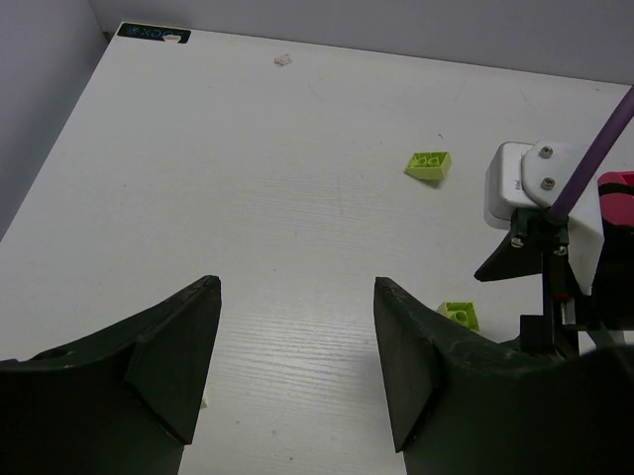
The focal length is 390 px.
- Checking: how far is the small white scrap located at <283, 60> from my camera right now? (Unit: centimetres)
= 60.3
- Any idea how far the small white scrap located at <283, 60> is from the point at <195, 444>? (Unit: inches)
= 21.0
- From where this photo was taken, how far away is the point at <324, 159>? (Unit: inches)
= 20.1
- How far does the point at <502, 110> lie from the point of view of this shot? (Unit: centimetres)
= 58.0
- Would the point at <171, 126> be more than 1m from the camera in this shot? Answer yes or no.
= no
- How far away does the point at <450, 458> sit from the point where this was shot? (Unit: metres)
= 0.071
